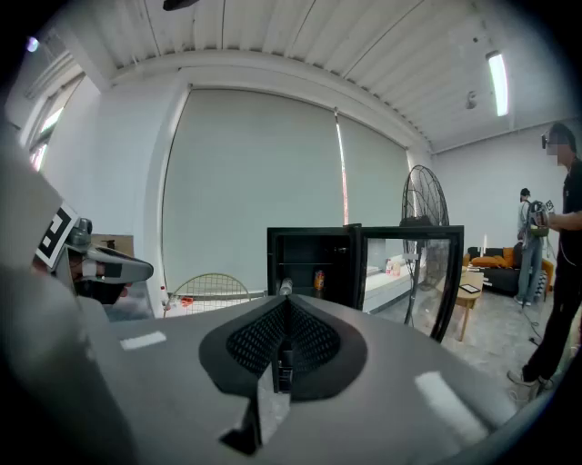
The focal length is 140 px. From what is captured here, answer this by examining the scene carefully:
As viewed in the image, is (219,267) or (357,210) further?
(357,210)

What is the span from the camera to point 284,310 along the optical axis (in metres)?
0.099

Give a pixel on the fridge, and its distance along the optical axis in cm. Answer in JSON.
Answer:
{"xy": [314, 258], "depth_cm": 82.2}

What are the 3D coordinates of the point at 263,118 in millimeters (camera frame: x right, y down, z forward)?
(-254, -1072, 1150)

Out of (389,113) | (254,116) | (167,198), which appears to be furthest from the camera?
(389,113)

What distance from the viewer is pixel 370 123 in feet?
5.125

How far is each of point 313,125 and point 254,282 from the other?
1.725 m

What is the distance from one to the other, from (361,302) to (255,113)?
1.692 metres

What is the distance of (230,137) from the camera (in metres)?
1.061

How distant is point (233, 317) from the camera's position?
0.070m

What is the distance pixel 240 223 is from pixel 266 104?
50.18 inches

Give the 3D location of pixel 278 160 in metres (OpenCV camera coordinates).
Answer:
(-0.093, -0.609, 1.195)

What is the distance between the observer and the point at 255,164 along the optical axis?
1.131 meters

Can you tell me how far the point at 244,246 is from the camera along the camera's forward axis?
1.104 m

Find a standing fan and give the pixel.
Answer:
(420, 213)

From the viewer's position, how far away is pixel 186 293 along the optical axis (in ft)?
3.091

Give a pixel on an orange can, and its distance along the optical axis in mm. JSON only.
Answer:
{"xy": [319, 280], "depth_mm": 782}

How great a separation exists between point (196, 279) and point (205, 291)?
0.123 meters

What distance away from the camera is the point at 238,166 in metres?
1.089

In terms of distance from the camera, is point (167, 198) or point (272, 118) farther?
point (272, 118)
